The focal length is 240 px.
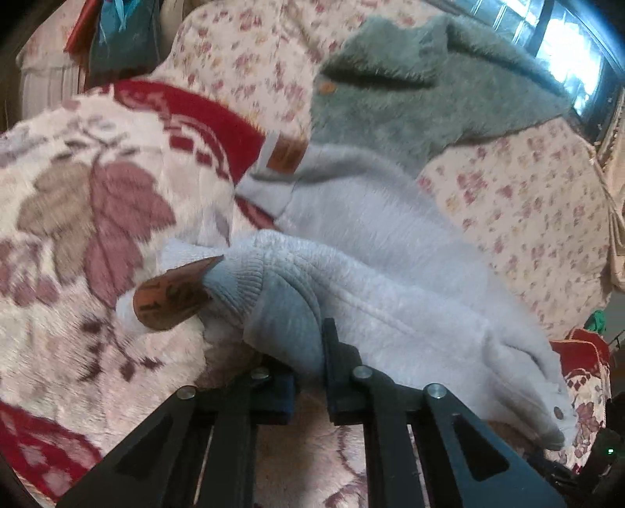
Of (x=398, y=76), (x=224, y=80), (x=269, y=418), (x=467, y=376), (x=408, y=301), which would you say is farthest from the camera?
(x=224, y=80)

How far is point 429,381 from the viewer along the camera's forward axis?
0.558 feet

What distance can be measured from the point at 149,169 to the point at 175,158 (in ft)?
0.118

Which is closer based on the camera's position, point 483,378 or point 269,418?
point 269,418

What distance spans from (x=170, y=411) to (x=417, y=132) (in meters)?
0.375

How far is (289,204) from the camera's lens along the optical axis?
0.959 feet

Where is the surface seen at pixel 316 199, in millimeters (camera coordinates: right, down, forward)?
(8, -83, 306)

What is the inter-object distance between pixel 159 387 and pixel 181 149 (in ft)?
0.763

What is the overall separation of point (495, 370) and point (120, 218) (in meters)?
0.385

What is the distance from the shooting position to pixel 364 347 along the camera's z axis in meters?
0.160

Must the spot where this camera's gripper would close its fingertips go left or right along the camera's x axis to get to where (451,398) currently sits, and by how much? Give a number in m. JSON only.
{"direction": "right", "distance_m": 0.049}

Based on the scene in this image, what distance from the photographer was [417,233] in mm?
298

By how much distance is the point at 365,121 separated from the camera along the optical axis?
298 mm

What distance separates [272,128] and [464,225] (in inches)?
13.97

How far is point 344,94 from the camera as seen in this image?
296mm

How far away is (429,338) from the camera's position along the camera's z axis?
170 millimetres

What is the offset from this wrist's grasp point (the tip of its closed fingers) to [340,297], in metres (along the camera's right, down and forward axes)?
(0.019, -0.012, 0.026)

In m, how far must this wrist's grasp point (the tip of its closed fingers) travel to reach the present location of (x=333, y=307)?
0.029

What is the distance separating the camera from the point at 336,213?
302mm

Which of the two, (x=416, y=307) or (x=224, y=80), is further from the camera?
(x=224, y=80)

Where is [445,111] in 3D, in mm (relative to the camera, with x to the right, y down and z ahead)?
(198, -224, 262)

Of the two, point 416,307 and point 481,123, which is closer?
point 416,307

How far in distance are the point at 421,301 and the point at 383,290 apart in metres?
0.037

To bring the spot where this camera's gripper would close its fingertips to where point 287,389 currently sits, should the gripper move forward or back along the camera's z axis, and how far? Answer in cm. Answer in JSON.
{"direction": "back", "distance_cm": 5.4}

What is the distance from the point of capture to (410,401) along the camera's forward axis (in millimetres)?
70

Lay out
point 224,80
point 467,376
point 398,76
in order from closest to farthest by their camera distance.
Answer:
1. point 467,376
2. point 398,76
3. point 224,80

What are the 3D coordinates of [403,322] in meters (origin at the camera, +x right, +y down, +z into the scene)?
(0.068, 0.044, 0.164)
